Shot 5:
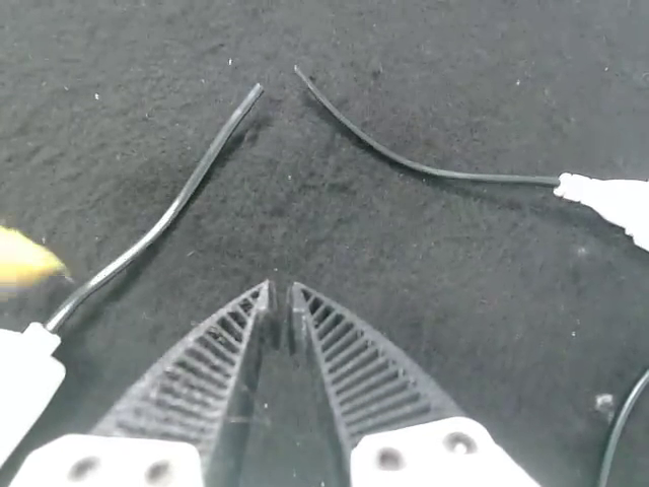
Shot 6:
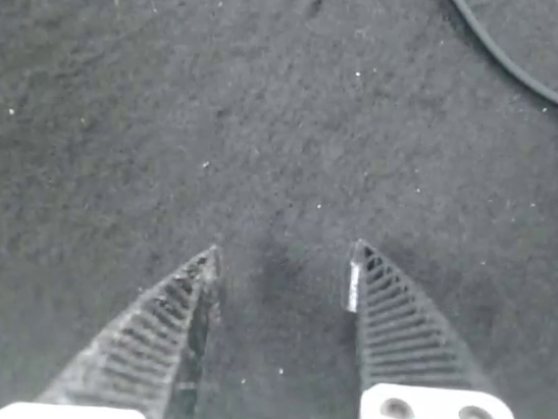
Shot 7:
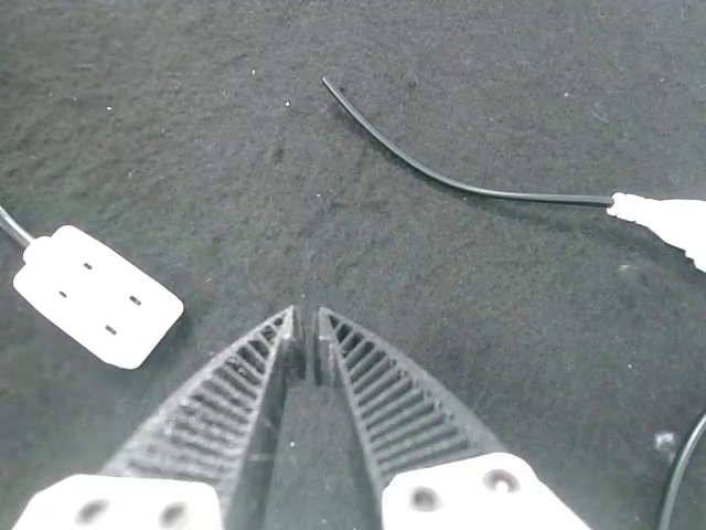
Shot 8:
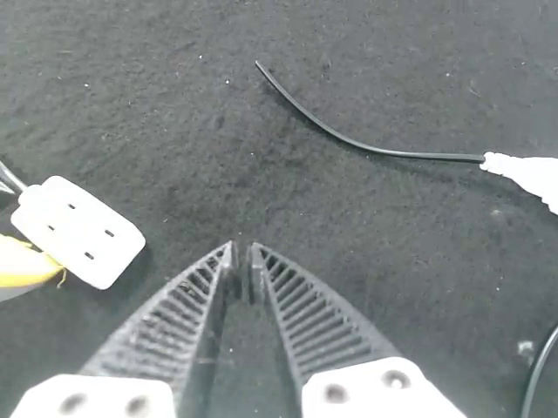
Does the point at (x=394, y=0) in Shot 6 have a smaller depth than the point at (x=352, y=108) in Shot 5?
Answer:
Yes
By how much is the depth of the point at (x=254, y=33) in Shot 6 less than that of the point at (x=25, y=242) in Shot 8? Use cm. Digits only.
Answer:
4.1
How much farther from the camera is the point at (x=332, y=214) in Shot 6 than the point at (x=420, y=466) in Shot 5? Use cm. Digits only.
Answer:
6.7
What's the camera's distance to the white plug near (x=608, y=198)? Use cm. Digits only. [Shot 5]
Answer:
18.3
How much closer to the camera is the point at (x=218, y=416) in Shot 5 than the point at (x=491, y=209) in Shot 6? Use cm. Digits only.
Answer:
5.7
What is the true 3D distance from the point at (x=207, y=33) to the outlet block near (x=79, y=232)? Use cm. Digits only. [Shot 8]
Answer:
13.0
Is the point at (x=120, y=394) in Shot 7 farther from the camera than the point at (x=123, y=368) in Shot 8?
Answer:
Yes
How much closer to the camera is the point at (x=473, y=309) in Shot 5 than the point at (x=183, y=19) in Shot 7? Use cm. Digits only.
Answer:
4.5
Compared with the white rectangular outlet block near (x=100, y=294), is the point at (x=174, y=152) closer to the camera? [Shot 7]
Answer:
No
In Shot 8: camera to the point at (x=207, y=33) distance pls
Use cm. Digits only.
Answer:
22.3
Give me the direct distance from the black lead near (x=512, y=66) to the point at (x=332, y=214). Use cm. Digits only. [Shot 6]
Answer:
6.9
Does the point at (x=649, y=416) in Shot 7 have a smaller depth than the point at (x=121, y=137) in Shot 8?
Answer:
Yes
